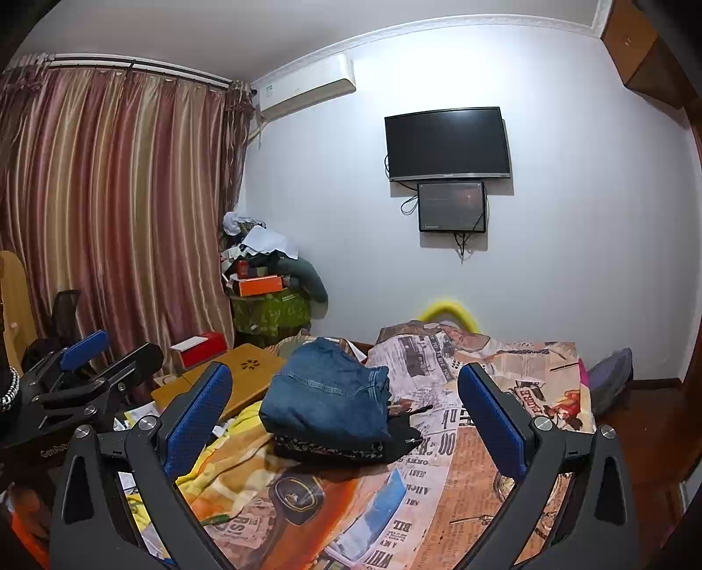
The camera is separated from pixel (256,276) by 1.681 metres.
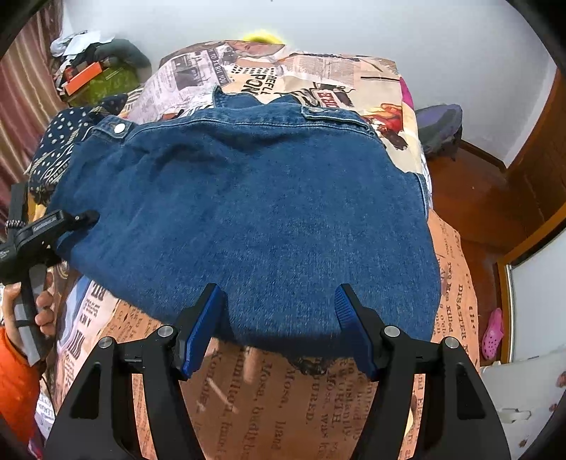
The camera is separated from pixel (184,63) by 0.437 metres.
